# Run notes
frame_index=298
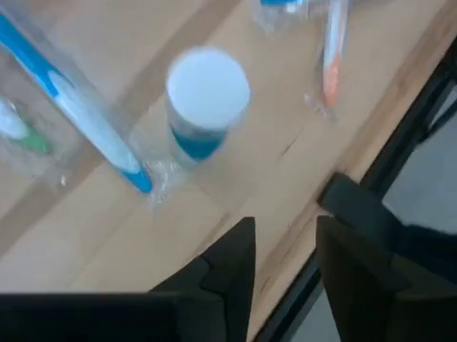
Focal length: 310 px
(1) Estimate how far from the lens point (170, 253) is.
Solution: 16.9 centimeters
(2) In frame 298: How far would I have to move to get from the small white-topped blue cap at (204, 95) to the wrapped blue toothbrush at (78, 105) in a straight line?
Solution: 9.7 centimeters
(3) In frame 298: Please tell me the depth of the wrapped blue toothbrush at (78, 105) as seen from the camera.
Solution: 15.5 centimeters
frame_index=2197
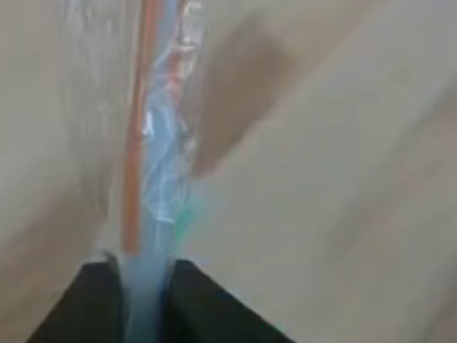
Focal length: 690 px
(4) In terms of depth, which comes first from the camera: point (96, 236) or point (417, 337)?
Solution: Point (96, 236)
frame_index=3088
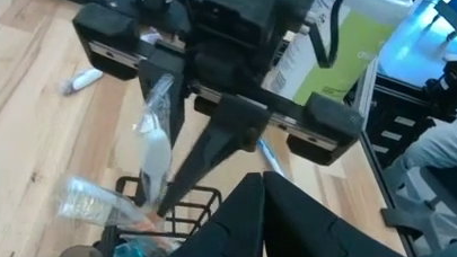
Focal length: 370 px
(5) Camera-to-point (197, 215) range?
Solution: 36.7 centimeters
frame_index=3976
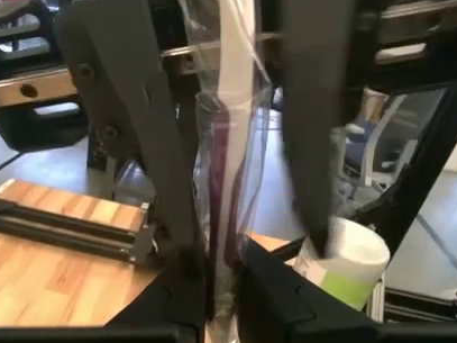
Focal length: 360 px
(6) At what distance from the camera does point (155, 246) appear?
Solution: 66.9 centimeters
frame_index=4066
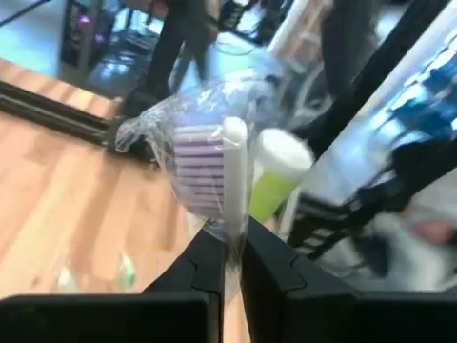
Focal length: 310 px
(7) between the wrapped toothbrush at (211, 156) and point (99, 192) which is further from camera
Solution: Point (99, 192)
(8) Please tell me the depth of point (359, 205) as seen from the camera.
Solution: 81.9 centimeters
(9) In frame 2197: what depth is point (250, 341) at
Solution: 7.9 centimeters
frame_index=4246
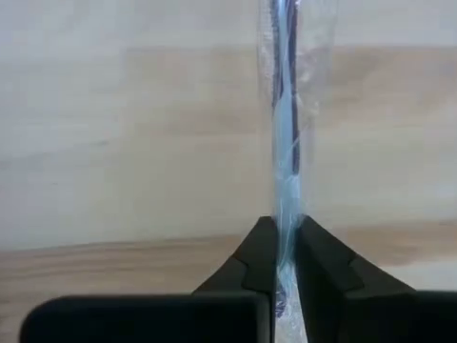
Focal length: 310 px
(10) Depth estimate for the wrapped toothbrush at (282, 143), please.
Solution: 15.5 centimeters
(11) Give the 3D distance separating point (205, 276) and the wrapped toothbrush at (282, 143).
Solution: 8.2 centimeters
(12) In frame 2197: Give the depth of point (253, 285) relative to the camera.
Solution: 23.7 centimeters
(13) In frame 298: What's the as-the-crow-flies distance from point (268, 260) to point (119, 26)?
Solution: 15.2 centimeters
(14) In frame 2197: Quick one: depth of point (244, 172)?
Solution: 24.3 centimeters
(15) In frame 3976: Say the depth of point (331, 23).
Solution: 10.0 centimeters
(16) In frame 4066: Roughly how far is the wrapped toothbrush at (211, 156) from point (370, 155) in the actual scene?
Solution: 401.5 centimeters
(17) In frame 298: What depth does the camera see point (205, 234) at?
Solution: 17.3 centimeters
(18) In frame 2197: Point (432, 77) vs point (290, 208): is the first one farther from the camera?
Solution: Yes
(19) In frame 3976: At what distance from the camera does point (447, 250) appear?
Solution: 292.6 centimeters
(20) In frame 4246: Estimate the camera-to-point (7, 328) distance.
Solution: 16.4 centimeters
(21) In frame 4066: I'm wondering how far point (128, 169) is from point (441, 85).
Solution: 458.3 centimeters
